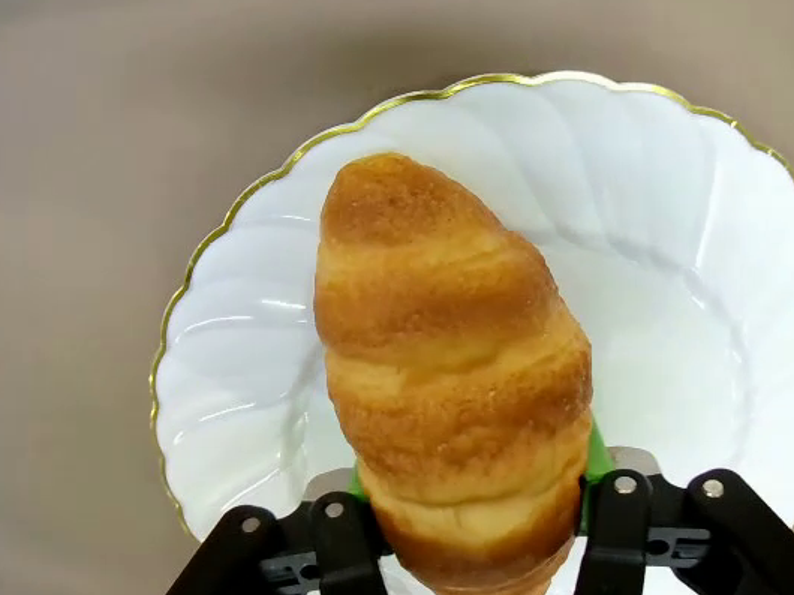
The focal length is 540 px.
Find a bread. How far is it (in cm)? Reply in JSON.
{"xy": [451, 373], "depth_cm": 9.7}
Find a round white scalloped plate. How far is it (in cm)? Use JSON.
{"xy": [706, 284], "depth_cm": 13.1}
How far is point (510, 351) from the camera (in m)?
0.099
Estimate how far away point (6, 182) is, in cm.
12.7
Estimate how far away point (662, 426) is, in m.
0.148
